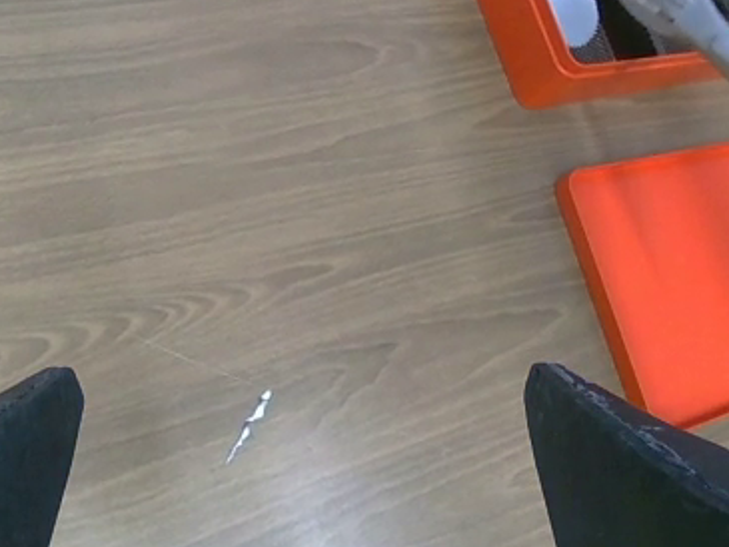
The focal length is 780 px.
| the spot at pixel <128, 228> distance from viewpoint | 43.8 cm |
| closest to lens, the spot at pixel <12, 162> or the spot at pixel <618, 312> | the spot at pixel <12, 162> |
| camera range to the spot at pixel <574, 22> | 59.1 cm |
